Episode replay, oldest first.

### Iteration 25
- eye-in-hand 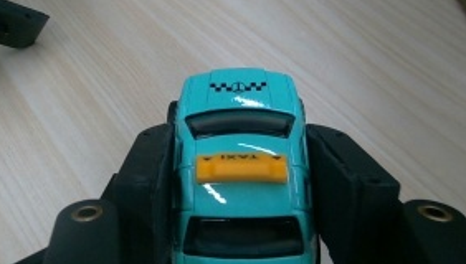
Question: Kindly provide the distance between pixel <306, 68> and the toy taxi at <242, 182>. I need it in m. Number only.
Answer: 0.121

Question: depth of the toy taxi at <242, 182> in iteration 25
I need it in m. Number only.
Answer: 0.081


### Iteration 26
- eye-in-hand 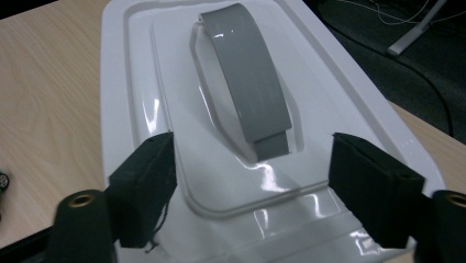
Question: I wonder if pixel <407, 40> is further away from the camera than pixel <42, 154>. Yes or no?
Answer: Yes

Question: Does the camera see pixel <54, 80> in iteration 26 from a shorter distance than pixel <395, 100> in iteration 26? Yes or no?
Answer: Yes

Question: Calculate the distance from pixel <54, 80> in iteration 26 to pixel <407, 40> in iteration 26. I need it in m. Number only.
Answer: 1.779


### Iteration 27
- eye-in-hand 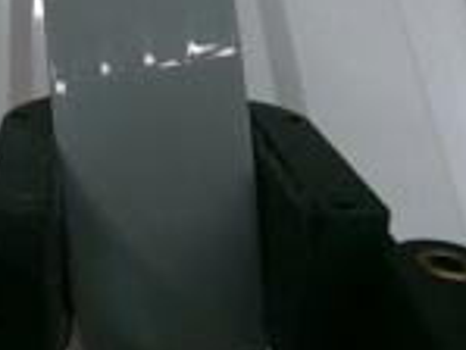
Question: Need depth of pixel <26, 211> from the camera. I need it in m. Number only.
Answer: 0.072

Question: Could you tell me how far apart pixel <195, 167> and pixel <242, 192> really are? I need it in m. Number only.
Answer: 0.007


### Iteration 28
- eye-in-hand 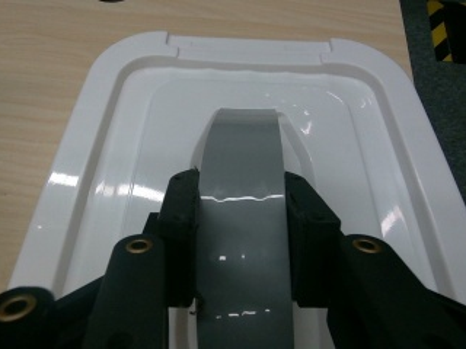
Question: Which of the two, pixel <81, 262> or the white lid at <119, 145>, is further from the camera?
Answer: white lid at <119, 145>

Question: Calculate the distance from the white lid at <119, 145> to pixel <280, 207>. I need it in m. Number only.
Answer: 0.129


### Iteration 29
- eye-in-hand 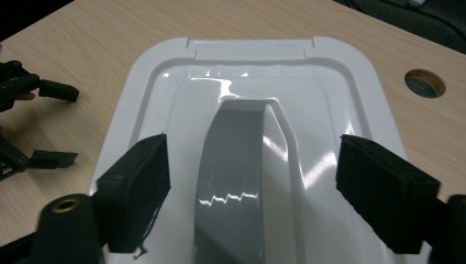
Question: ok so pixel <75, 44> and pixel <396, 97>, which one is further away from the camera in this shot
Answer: pixel <75, 44>

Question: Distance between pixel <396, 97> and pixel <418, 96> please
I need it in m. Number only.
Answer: 0.028

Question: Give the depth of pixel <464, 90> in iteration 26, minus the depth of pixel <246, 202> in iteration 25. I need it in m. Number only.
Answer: 1.207

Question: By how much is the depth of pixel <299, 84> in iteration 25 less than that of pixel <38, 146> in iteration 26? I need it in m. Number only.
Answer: 0.080

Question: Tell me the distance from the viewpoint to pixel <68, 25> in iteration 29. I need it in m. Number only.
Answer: 0.397

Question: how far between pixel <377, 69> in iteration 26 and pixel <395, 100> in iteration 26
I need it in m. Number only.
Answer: 0.223

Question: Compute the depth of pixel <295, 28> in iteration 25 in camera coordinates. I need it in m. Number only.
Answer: 0.199

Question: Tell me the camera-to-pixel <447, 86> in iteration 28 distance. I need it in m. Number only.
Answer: 1.079

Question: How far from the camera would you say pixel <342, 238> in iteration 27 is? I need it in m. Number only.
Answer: 0.079

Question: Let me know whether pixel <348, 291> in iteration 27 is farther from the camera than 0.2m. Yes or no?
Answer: No

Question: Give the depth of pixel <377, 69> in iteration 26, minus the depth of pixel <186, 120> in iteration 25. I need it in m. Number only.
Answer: 1.238

